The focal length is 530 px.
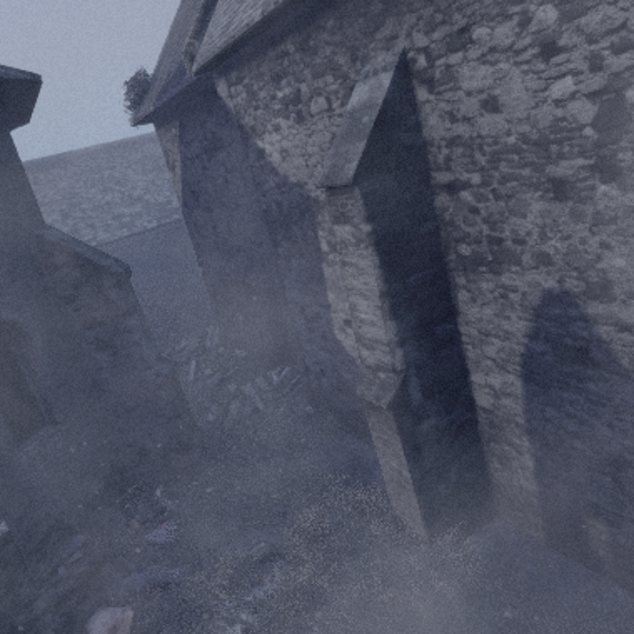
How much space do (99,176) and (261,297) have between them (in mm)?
27429

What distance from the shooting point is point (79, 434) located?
28.1 feet

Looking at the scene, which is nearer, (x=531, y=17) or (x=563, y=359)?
(x=531, y=17)

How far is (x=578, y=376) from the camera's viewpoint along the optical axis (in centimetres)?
533

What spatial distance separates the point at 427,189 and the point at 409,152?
0.48m

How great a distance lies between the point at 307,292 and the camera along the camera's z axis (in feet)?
30.5

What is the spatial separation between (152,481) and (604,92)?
8.79m

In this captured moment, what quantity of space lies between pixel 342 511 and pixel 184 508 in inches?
106

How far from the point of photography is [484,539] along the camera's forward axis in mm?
7014

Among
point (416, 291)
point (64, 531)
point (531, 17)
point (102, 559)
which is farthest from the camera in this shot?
point (64, 531)

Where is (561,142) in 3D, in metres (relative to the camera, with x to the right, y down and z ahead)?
(2.04, -1.48, 4.50)

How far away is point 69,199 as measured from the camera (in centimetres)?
3327

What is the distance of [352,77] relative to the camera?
6.24m

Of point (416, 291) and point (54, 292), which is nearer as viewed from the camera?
point (416, 291)

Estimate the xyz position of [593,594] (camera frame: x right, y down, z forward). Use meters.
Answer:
(2.90, 2.91, 5.97)

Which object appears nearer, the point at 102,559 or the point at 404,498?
the point at 404,498

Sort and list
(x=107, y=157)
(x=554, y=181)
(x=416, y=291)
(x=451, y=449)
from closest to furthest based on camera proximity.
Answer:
(x=554, y=181) < (x=416, y=291) < (x=451, y=449) < (x=107, y=157)

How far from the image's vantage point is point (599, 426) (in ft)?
17.6

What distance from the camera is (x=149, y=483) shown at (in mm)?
9530

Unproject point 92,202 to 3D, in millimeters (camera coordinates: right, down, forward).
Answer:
(-14563, -7462, 33476)

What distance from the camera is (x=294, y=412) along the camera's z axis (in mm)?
10894

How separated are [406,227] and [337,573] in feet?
13.7

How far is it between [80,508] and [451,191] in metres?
7.29
